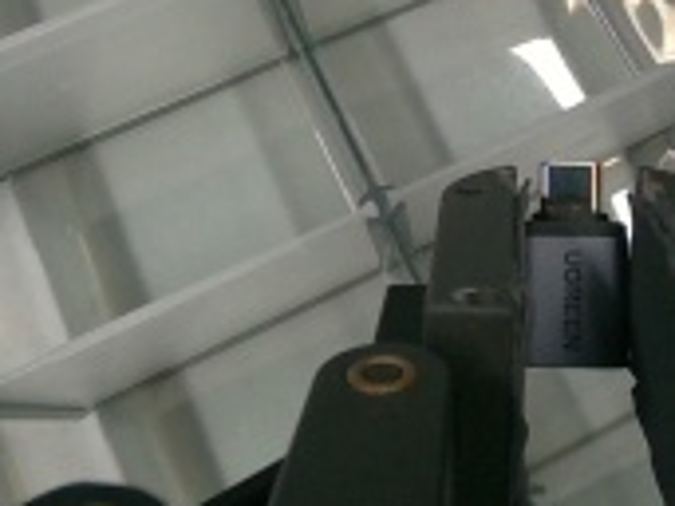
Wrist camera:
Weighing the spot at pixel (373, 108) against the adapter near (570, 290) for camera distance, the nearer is the adapter near (570, 290).
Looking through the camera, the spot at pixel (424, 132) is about 0.170 meters away.
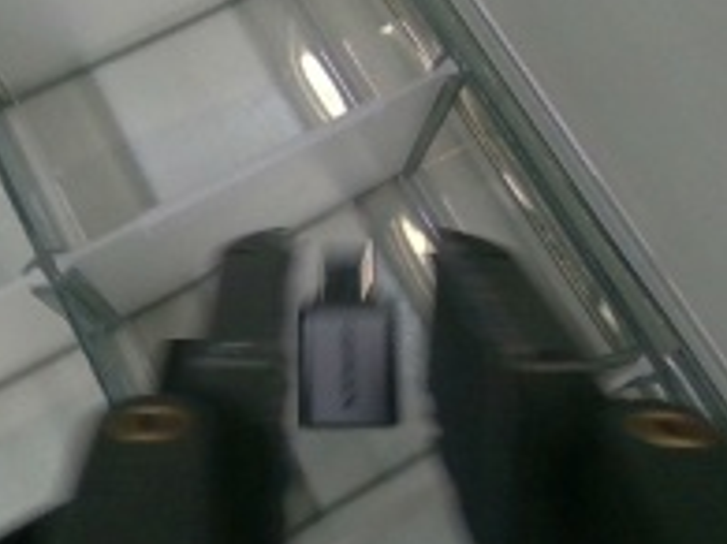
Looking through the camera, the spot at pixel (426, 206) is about 0.152 meters away.
